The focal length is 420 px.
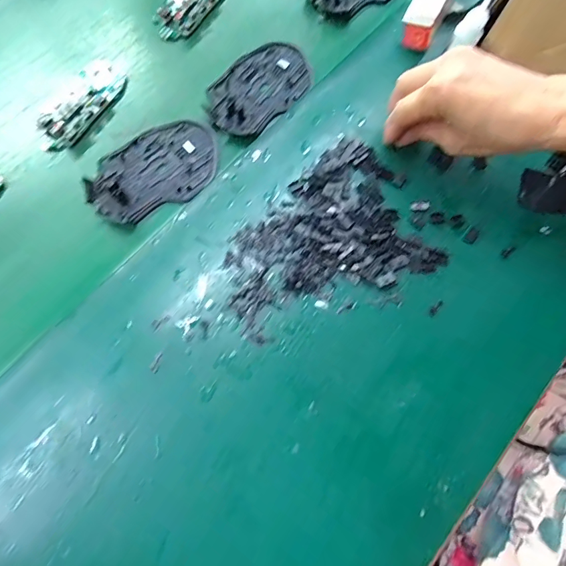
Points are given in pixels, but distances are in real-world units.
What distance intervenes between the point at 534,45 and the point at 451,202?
0.192 metres

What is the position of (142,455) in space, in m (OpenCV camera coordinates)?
(-0.096, 0.116, 0.288)

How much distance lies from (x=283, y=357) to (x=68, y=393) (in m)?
0.154

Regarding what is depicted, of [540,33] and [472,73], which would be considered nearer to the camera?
[472,73]

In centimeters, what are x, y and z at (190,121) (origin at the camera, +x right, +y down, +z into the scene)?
(-8.2, -14.3, 35.8)

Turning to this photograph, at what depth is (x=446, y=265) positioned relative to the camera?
336 mm

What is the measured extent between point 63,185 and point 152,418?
0.209 m

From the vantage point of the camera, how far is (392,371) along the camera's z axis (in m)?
0.313

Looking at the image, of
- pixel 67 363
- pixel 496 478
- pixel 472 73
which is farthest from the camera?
pixel 496 478

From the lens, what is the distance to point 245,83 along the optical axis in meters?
0.377

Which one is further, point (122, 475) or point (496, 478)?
point (496, 478)

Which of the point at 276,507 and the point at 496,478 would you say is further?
the point at 496,478

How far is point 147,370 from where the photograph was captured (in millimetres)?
301

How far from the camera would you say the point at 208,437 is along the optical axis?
0.962 ft

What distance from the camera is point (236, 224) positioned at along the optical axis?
1.094ft

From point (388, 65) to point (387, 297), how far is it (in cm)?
23.0

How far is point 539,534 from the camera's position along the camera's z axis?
0.288 metres

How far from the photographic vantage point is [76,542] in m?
0.270

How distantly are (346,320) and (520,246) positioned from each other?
16.2 centimetres

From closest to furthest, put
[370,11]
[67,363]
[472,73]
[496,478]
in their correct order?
1. [472,73]
2. [67,363]
3. [496,478]
4. [370,11]

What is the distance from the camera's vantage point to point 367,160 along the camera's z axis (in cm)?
34.9

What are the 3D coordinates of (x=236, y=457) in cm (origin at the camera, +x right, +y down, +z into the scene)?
(-3.2, 11.9, 29.2)

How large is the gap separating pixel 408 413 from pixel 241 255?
169mm
